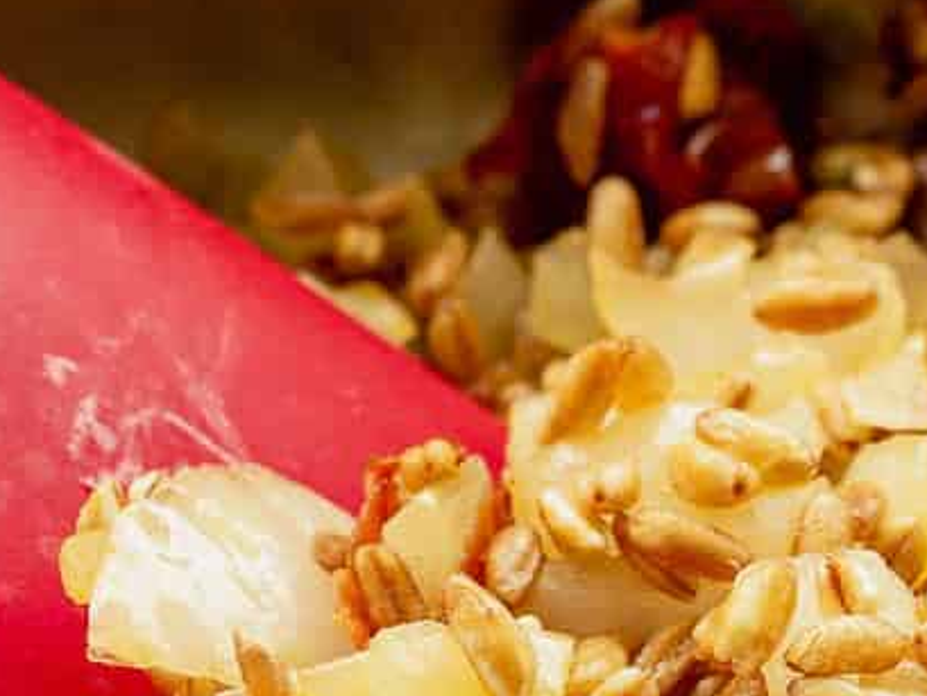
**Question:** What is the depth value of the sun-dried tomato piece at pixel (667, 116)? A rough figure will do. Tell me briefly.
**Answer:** 17 inches, roughly.

